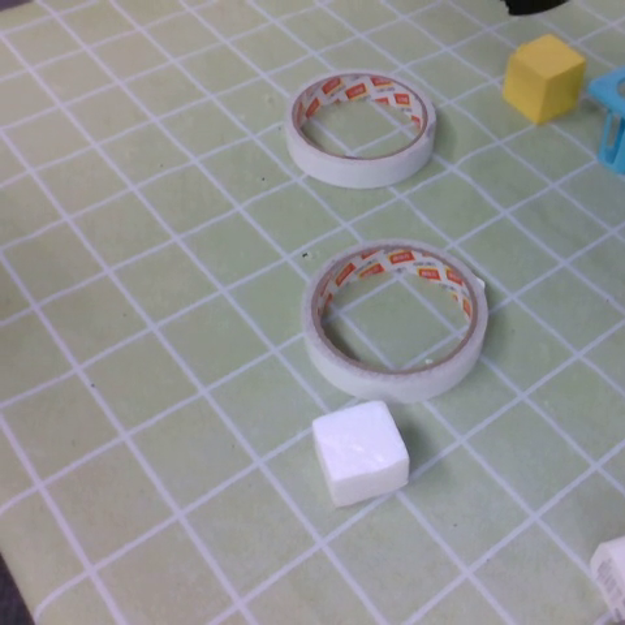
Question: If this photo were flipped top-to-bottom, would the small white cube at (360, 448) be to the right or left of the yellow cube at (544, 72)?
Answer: left

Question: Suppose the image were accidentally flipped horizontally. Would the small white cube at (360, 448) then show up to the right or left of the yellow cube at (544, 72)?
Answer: right

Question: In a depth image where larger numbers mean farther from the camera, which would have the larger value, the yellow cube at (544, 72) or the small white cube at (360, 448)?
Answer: the yellow cube

